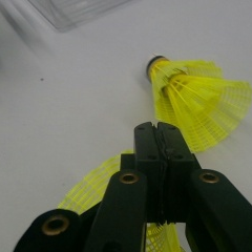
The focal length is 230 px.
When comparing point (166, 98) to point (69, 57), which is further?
point (69, 57)

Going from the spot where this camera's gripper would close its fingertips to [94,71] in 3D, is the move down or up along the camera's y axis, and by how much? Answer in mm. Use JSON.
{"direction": "up", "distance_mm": 66}

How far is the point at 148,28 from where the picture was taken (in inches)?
11.53

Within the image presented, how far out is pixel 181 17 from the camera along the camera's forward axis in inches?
12.03

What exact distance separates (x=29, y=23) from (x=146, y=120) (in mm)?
219

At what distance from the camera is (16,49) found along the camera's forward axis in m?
0.278

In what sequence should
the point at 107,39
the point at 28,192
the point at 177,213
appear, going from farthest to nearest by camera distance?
1. the point at 107,39
2. the point at 28,192
3. the point at 177,213

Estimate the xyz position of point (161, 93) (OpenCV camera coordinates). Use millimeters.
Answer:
(29, -26, 188)

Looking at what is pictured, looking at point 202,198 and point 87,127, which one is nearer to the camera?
point 202,198

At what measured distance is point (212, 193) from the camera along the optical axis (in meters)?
0.062

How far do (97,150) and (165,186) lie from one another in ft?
0.402

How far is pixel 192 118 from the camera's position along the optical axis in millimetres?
197

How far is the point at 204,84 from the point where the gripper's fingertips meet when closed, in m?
0.089

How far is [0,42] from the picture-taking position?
0.944 ft

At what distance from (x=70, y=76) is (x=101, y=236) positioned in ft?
0.726

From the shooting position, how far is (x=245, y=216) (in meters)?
0.053

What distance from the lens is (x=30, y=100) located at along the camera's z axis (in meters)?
0.233

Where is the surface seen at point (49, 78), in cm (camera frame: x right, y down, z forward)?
(-8.2, -5.1, 24.9)

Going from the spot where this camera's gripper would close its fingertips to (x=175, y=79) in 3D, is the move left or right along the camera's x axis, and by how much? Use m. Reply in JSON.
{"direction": "right", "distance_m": 0.029}

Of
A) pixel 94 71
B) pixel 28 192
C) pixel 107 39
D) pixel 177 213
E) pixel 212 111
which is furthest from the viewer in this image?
pixel 107 39

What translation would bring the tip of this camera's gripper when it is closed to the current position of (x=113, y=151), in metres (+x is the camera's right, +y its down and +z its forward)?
(-0.024, 0.015, 0.084)

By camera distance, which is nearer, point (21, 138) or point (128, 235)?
point (128, 235)

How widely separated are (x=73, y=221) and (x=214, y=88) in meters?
0.156

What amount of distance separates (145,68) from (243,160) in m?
0.137

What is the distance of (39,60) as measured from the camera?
0.874 ft

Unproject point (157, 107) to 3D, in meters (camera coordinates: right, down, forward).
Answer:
(0.026, -0.016, 0.192)

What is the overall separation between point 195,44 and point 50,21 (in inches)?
7.58
